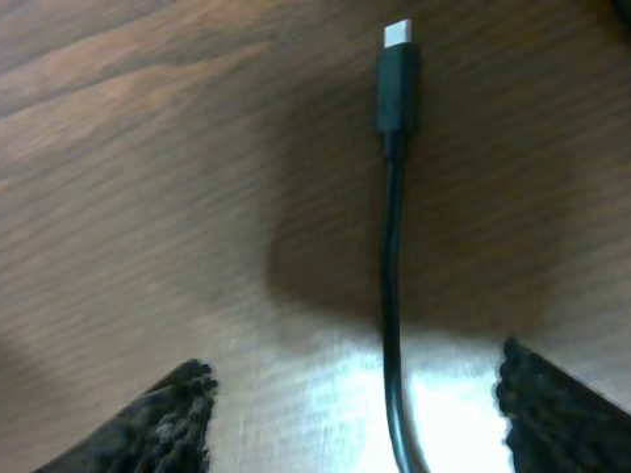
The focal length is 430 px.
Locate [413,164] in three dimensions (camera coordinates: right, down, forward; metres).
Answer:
(0.028, -0.020, 0.119)

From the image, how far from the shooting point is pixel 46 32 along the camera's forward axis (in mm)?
147

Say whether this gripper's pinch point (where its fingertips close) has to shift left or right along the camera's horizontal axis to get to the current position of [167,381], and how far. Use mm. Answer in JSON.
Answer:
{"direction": "left", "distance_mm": 34}

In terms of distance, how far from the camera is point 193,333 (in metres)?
0.14

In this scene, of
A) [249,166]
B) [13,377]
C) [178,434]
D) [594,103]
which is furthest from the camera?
[13,377]

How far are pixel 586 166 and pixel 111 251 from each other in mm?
147

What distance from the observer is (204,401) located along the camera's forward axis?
3.68 inches

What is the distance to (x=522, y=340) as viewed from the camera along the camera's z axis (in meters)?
0.12

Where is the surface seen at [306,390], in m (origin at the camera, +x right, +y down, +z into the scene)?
(-0.002, 0.048, 0.132)

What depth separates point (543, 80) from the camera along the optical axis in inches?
4.30

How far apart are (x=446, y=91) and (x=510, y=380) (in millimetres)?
76

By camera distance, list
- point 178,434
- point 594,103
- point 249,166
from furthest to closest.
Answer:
point 249,166 → point 594,103 → point 178,434

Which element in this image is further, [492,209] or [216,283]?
[216,283]

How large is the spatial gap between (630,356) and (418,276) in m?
0.06

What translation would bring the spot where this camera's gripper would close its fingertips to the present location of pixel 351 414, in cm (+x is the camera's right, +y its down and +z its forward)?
(0.6, 2.0, 3.4)

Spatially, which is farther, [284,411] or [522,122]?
[284,411]

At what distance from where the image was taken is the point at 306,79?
0.13m

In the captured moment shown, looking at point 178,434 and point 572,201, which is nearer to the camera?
point 178,434

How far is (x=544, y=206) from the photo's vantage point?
11.1 centimetres

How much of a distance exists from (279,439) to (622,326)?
0.10 metres

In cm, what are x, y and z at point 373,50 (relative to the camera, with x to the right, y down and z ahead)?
(1.7, -5.3, 12.0)

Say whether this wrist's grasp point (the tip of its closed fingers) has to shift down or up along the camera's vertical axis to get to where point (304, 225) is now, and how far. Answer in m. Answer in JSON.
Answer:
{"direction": "up", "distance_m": 0.038}

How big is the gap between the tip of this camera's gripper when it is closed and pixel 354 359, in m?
0.03

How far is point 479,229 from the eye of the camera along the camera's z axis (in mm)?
116

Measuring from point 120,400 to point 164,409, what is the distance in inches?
3.54

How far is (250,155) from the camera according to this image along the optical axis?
0.13 metres

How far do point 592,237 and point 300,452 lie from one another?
10.7cm
